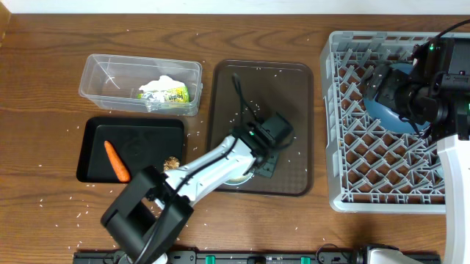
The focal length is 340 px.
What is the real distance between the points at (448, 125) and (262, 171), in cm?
41.6
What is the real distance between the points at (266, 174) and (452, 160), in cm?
40.6
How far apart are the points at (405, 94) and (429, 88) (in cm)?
4.7
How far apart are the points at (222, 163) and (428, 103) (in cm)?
30.6
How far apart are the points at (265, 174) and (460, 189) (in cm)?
41.6
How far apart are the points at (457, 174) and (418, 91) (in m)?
0.162
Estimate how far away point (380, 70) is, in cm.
60.5
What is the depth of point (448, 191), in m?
0.438
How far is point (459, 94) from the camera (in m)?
0.435
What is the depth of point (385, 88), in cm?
59.2
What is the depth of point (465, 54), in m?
0.460
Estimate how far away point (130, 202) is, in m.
0.456
